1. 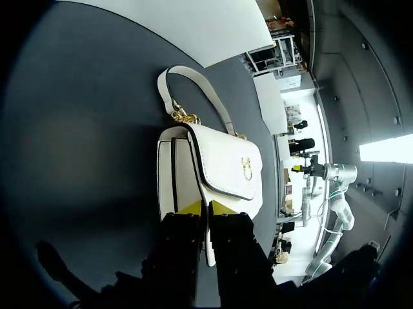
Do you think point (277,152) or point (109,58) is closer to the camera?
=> Point (109,58).
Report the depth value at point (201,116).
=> 21.1 cm.
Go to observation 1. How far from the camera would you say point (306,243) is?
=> 328.0 cm.
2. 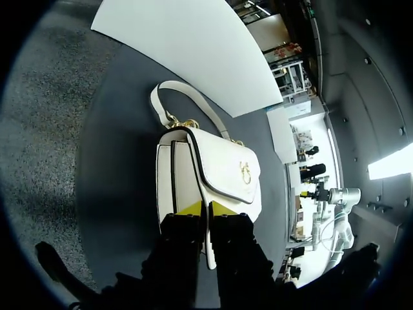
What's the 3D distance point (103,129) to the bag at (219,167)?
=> 12.5 cm.
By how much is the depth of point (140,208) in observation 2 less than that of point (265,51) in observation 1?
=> 236.0 cm.
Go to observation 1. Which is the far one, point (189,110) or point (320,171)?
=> Point (320,171).
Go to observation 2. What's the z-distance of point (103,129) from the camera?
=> 10.9 cm.
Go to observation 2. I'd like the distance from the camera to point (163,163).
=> 13.8 cm.
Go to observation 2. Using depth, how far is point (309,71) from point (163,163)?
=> 486.0 cm.
